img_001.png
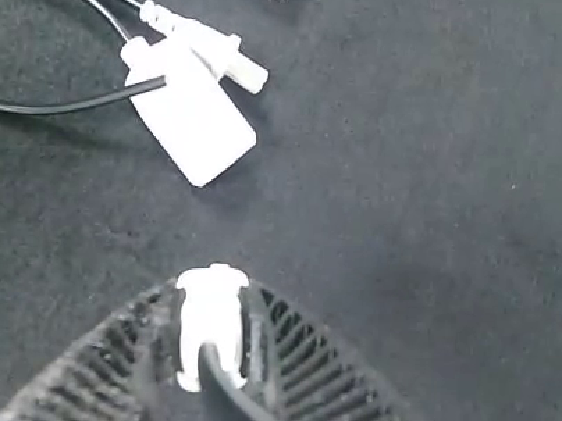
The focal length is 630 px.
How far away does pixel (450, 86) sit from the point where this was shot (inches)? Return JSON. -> {"answer_in": 10.7}
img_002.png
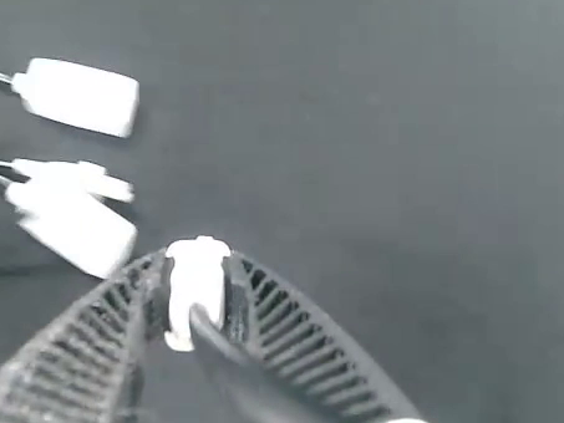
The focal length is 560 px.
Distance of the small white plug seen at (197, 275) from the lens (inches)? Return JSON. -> {"answer_in": 4.8}
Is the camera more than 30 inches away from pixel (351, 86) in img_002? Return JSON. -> {"answer": false}
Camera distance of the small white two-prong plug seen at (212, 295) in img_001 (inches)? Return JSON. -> {"answer_in": 4.9}
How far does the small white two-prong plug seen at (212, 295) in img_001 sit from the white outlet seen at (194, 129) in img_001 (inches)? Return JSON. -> {"answer_in": 4.4}
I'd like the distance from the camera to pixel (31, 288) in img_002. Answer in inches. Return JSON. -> {"answer_in": 10.6}
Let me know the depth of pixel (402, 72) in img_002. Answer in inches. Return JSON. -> {"answer_in": 14.3}
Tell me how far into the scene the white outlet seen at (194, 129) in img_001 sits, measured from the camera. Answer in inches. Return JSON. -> {"answer_in": 8.8}
